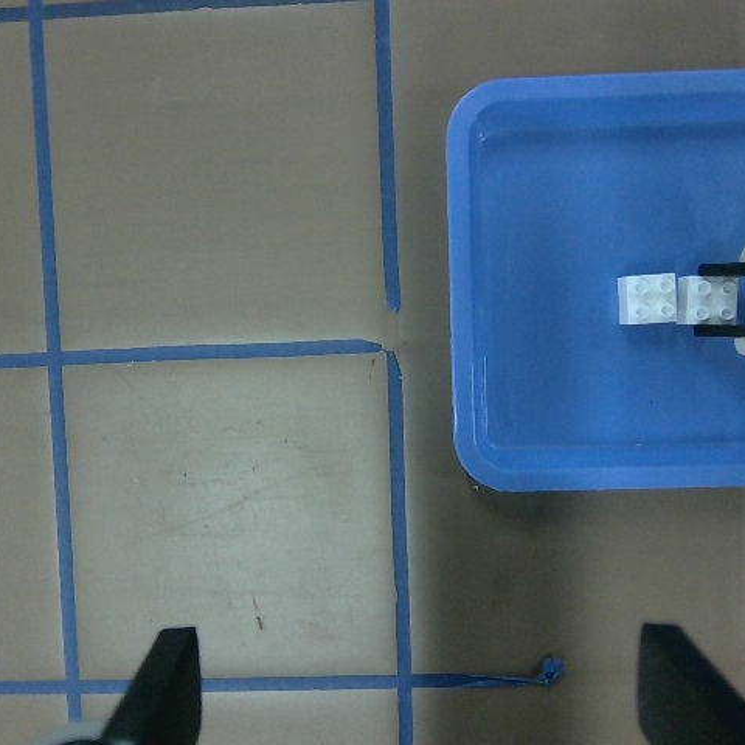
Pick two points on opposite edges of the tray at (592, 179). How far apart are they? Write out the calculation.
Actual size ≈ 26.1 cm
Opposite edges: (648, 75), (658, 486)
Apparent size = √((658 - 648)² + (486 - 75)²) = 411 px
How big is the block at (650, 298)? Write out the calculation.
Actual size ≈ 3.7 cm
Opposite edges: (618, 298), (675, 298)
Apparent size = 675 - 618 = 57 px
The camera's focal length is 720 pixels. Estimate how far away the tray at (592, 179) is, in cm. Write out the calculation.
Depth = focal length · actual size / apparent size = 720 · 26.1 / 411 = 45.7 cm
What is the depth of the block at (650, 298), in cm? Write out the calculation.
Depth = focal length · actual size / apparent size = 720 · 3.7 / 57 = 46.7 cm
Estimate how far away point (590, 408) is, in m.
0.50
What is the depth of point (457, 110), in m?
0.46
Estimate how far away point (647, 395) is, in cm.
49.4
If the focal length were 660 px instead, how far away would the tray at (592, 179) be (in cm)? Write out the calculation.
Depth = focal length · actual size / apparent size = 660 · 26.1 / 411 = 41.9 cm
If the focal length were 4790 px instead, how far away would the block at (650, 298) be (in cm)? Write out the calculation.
Depth = focal length · actual size / apparent size = 4790 · 3.7 / 57 = 310.9 cm
